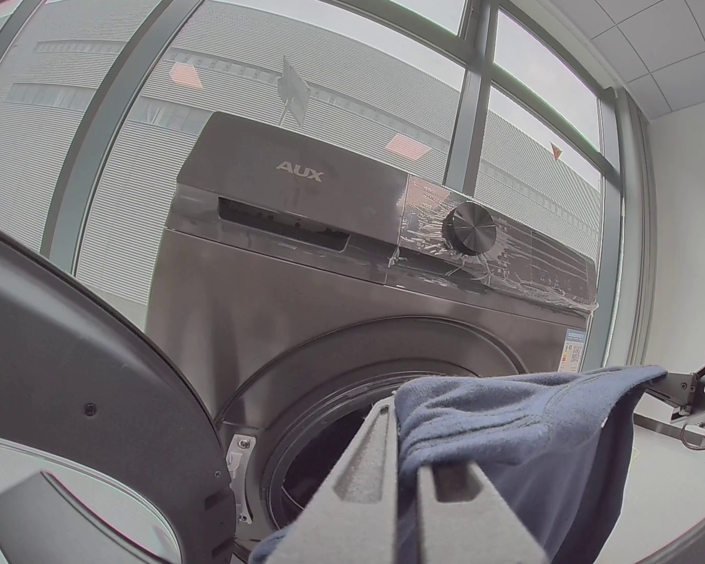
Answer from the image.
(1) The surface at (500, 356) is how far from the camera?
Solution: 30.0 centimeters
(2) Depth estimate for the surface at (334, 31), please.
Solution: 95.6 centimeters
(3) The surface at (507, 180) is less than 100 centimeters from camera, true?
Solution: no
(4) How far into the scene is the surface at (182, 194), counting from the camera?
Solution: 21.3 centimeters
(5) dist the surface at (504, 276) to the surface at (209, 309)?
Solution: 30.8 centimeters
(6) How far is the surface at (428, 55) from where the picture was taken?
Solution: 106.8 centimeters
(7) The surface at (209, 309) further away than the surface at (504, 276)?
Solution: no
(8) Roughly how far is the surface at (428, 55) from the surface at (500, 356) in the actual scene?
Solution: 152.0 centimeters
